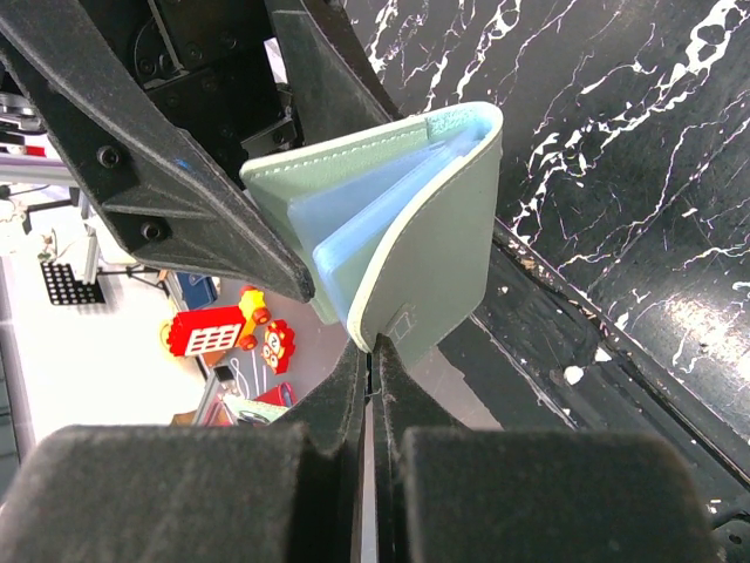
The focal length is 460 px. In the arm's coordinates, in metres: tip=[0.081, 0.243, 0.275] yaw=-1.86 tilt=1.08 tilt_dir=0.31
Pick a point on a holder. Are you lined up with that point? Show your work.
Holder: pixel (434, 246)
Where the gripper would land if lowered vertically: (422, 339)
Offset right in the picture ≈ 0.019 m
Offset up in the picture ≈ 0.032 m
Picture right, in the arm's axes = (cos(yaw), sin(yaw)) = (cos(-1.86), sin(-1.86)) = (-0.285, -0.958)
Picture up, in the arm's axes = (-sin(yaw), cos(yaw)) = (0.958, -0.285)
Move = offset right × picture right + offset up × picture up = 0.019 × (-0.285, -0.958) + 0.032 × (0.958, -0.285) = (0.025, -0.027) m
New position = tip + move = (0.081, 0.243) + (0.025, -0.027) = (0.106, 0.216) m
Length of the move = √(0.025² + (-0.027)²) = 0.037 m
Lined up (within 0.02 m)? 0.037 ≥ 0.02, so no
